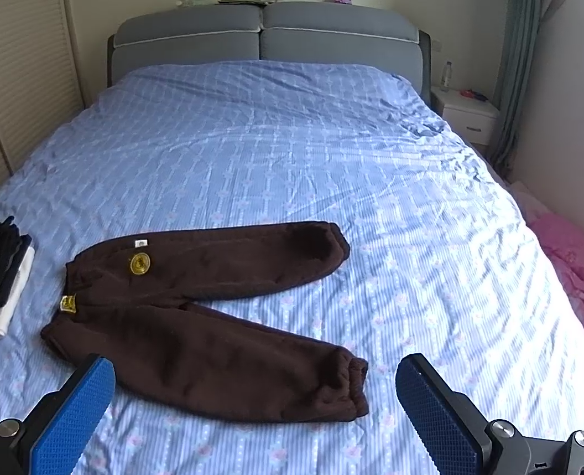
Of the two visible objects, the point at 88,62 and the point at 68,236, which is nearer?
the point at 68,236

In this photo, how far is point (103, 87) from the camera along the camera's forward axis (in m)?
2.037

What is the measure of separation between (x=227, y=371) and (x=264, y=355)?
6.0 cm

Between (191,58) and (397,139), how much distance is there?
122.6cm

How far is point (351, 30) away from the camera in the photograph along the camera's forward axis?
5.288 feet

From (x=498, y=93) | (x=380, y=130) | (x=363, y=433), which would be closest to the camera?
(x=363, y=433)

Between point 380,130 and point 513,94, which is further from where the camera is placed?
point 513,94

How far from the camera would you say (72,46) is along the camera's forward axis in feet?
5.880

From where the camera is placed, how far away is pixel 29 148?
1577 millimetres

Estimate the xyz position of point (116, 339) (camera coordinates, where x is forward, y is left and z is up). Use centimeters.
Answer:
(48.5, 28.4, -16.5)

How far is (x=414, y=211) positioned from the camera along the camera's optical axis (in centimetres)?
79.7

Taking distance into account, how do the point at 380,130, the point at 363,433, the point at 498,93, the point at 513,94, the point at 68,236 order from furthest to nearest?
the point at 498,93
the point at 513,94
the point at 380,130
the point at 68,236
the point at 363,433

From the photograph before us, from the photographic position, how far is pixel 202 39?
63.35 inches

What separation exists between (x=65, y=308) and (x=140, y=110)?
1.035 meters

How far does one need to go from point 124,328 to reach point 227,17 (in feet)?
5.797

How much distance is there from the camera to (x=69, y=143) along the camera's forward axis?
1.091m

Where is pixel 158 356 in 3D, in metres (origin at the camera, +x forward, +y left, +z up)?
(0.471, 0.201, -0.182)

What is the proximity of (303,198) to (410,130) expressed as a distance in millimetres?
644

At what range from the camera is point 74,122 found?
1.285 meters

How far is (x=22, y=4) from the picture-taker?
119.2cm

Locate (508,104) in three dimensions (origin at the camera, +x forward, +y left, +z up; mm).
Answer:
(1659, -1339, 812)

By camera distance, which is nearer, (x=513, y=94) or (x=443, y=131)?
(x=443, y=131)

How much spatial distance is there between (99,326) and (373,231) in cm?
57.7
